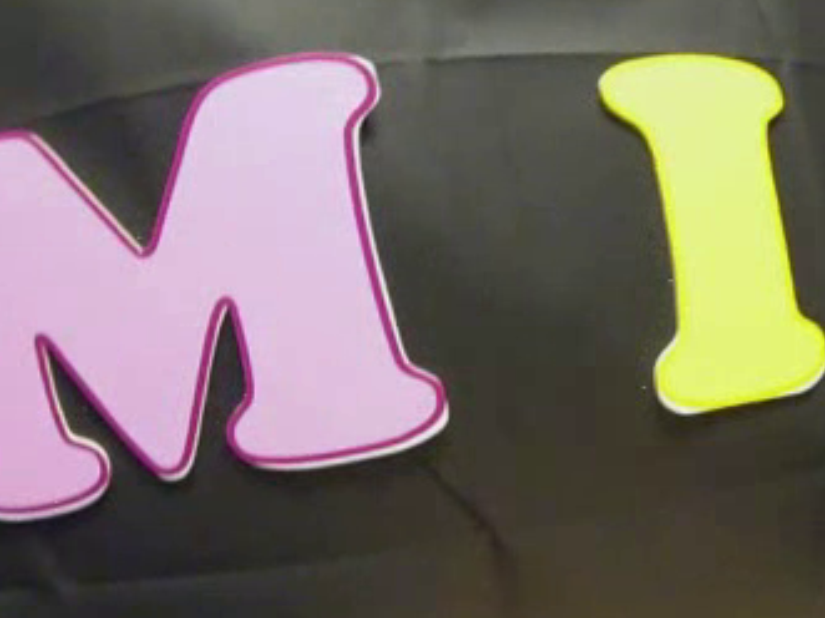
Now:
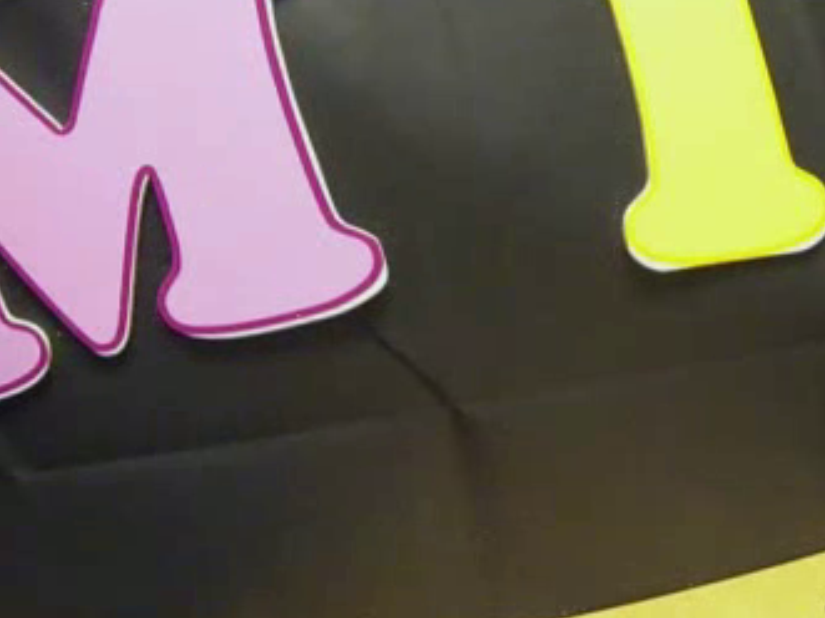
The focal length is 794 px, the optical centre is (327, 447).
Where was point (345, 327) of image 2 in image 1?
[402, 461]
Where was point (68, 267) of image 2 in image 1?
[137, 391]
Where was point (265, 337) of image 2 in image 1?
[328, 470]
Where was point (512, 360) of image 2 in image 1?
[548, 490]
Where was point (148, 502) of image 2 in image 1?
[193, 616]
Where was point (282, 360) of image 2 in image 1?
[340, 489]
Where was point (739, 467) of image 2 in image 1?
[736, 581]
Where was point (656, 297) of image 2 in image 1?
[678, 435]
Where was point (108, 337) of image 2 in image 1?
[172, 462]
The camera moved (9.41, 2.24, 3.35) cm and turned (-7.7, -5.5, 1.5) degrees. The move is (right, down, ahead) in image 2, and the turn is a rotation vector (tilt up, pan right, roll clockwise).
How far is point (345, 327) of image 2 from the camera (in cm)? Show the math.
Match in image 1: (402, 461)
Lens distortion: too large to triangulate
Depth by eye: about 52.0 cm
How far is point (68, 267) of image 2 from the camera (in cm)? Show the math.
Match in image 1: (137, 391)
Lens distortion: too large to triangulate
Depth by eye: about 51.7 cm
